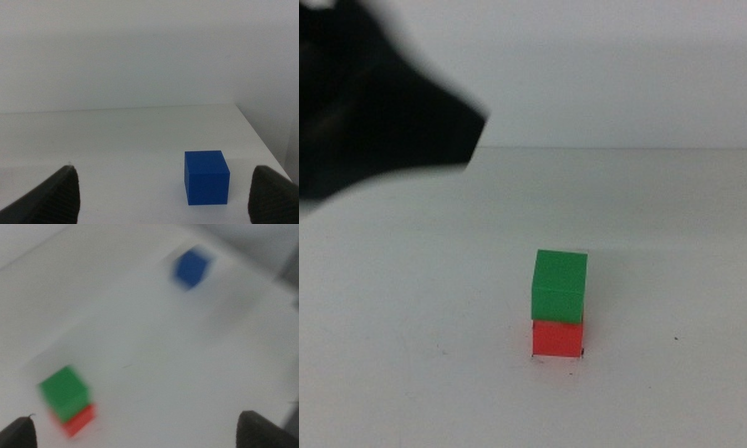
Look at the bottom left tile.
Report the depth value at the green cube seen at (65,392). approx. 42.8 cm
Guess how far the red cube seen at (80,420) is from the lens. approx. 48.2 cm
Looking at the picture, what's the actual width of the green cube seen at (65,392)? approx. 5.0 cm
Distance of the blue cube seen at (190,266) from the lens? approx. 63.8 cm
